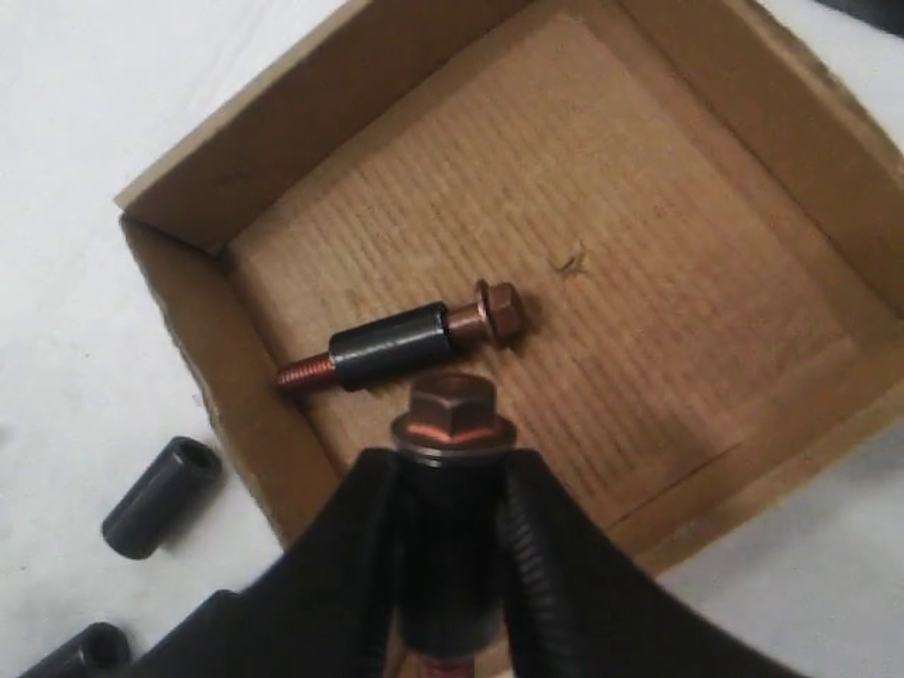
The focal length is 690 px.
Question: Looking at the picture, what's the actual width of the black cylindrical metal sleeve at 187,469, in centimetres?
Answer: I'd estimate 1.8 centimetres.

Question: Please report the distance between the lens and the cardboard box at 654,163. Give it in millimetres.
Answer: Close to 197 millimetres.

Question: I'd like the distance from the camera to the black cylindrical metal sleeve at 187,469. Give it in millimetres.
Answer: It's roughly 205 millimetres from the lens.

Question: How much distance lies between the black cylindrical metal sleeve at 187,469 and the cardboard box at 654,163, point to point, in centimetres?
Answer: That's roughly 16.2 centimetres.

